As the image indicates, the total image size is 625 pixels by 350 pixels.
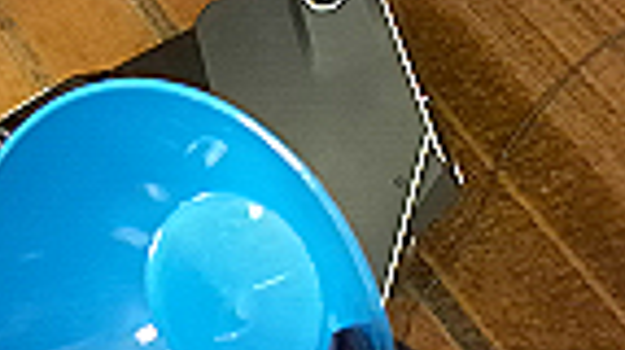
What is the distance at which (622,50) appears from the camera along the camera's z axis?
600 mm

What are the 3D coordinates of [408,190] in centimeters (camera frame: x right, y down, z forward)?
(9.7, 1.6, 40.5)

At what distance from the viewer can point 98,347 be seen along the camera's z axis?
172 millimetres

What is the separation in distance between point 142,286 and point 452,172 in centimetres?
33.4

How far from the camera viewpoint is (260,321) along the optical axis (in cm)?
16.7

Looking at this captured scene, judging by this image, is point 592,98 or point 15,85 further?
point 15,85

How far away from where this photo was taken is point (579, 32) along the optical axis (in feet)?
2.011

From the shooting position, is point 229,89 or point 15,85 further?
point 15,85

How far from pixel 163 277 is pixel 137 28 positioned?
31.62 inches

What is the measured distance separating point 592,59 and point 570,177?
18.3 cm

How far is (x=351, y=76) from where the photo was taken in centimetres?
42.7

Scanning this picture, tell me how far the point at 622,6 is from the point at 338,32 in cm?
47.5

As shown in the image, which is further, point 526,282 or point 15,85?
point 15,85

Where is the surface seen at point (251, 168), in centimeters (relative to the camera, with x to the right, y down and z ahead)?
(-2.4, -0.3, 15.6)

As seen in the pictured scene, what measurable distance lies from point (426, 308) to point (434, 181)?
367mm

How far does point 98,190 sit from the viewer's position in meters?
0.172

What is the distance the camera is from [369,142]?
0.426m

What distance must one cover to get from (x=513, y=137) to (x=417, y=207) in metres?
0.320

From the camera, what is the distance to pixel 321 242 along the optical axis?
0.143 m

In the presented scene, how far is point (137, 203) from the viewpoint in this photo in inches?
7.42

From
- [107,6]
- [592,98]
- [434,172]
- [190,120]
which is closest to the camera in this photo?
[190,120]

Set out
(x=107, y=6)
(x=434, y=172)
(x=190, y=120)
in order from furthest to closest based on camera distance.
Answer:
(x=107, y=6)
(x=434, y=172)
(x=190, y=120)

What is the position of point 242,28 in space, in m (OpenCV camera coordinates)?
(-0.083, -0.174, 0.464)
